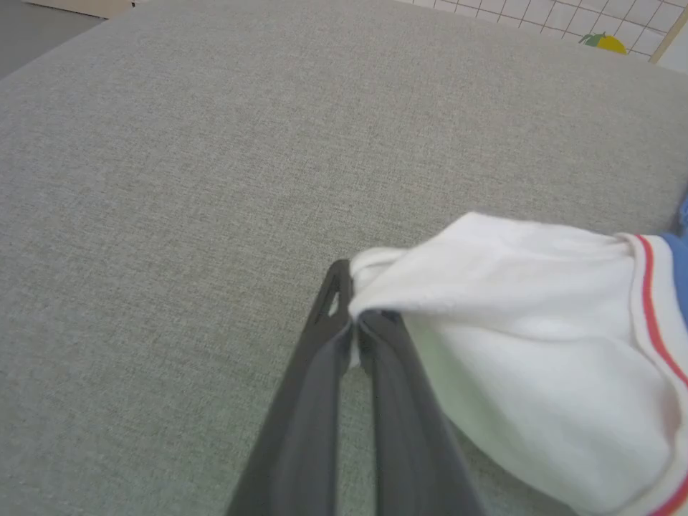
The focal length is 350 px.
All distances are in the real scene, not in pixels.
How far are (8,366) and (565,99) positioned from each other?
0.340 meters

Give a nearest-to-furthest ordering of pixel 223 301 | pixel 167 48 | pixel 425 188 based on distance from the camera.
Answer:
pixel 223 301
pixel 425 188
pixel 167 48

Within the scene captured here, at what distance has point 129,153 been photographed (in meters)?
0.181

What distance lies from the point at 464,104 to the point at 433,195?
89mm

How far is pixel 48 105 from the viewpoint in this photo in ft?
0.666

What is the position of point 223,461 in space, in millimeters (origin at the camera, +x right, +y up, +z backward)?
(-40, -68, -117)

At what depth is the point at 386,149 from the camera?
197 millimetres

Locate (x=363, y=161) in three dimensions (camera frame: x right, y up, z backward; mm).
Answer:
(11, 53, -191)

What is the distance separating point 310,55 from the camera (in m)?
0.251

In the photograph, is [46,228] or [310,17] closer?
[46,228]

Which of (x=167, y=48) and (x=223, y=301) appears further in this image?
(x=167, y=48)

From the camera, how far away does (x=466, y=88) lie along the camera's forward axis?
23.8 centimetres

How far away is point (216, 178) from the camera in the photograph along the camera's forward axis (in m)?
0.176

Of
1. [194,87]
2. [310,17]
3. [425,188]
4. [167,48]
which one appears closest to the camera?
[425,188]

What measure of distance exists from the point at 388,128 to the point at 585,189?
0.115m

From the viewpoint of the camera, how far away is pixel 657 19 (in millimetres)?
678

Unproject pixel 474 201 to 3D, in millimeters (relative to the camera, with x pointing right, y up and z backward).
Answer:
(67, 30, -180)

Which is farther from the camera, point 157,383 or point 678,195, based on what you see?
point 678,195

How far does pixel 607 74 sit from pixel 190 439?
1.219 ft

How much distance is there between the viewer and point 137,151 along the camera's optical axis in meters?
0.183

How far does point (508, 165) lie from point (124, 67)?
0.259 meters

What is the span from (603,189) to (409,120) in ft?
0.380

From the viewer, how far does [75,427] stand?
0.117 meters
